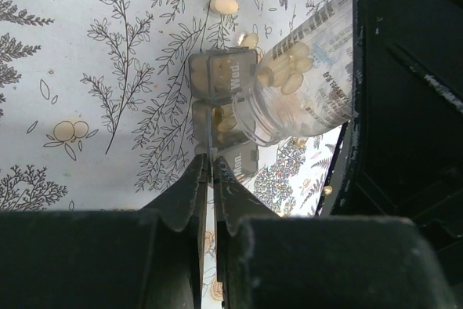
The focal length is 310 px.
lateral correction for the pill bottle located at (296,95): Right
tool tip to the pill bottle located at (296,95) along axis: 1.7cm
